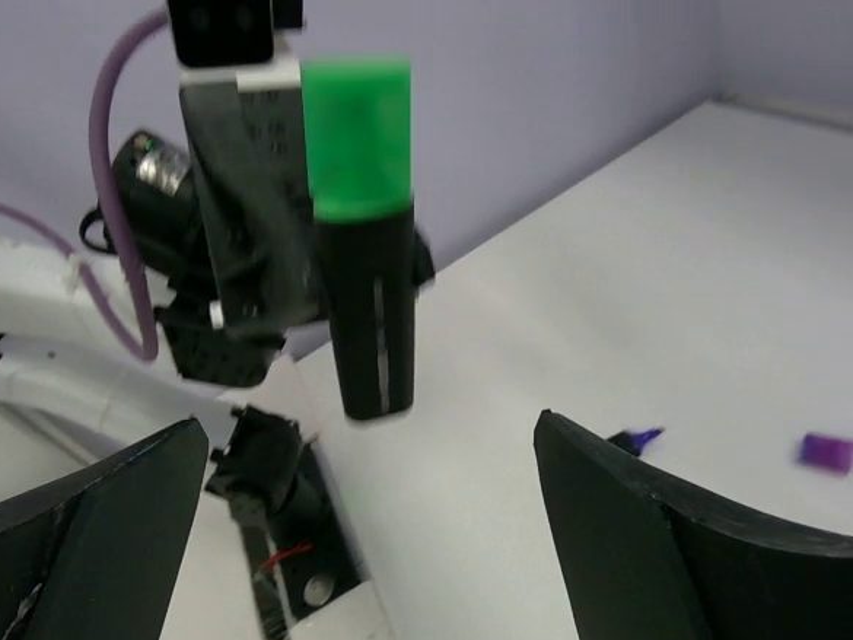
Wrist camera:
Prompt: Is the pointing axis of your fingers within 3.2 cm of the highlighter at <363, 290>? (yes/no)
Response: yes

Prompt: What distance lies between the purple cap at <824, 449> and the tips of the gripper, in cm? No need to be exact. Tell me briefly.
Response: 42 cm from the fingertips.

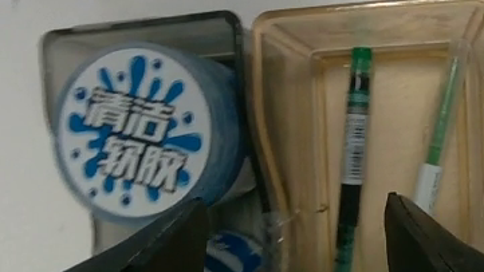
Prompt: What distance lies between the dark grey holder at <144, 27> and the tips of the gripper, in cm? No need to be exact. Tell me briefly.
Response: 9 cm from the fingertips.

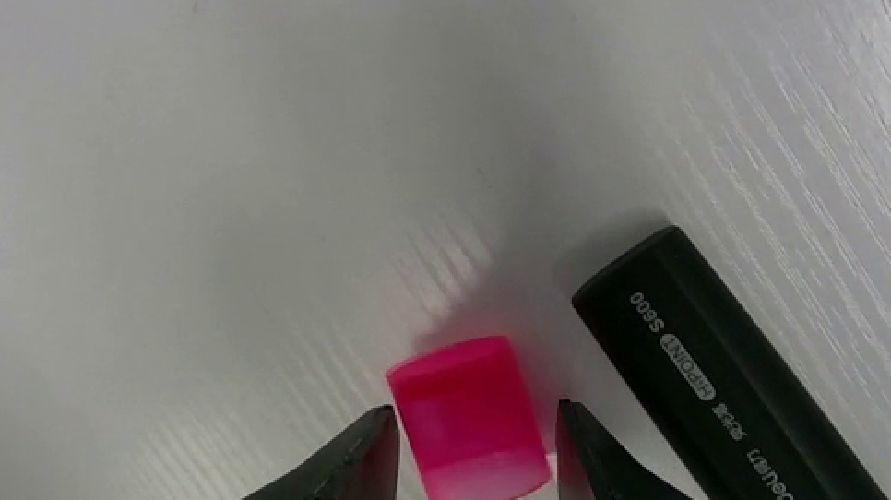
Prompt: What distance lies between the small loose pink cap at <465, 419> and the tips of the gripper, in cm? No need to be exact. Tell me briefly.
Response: 1 cm from the fingertips.

